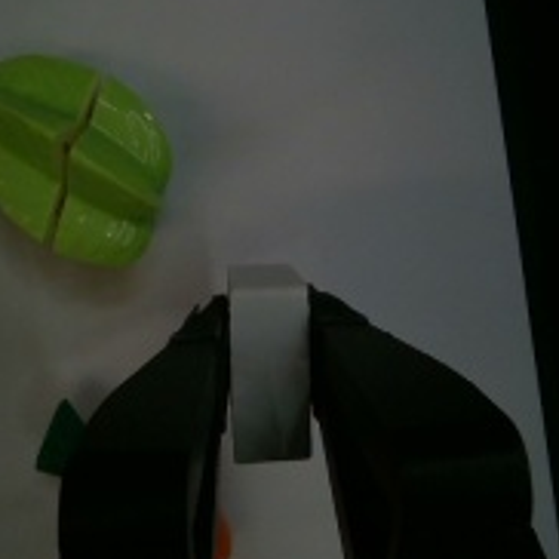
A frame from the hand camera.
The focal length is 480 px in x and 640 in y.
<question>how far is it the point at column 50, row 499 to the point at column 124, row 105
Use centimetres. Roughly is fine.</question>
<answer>Roughly 16 centimetres in a straight line.</answer>
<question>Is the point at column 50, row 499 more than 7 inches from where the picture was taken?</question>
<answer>yes</answer>
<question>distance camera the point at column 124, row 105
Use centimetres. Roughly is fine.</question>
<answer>That's 22 centimetres.</answer>
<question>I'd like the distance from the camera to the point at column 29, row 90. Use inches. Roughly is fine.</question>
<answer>Roughly 8 inches.</answer>
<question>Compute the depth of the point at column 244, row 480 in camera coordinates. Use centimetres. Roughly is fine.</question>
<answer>Maybe 27 centimetres.</answer>
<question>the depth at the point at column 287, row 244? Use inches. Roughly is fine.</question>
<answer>Around 11 inches.</answer>
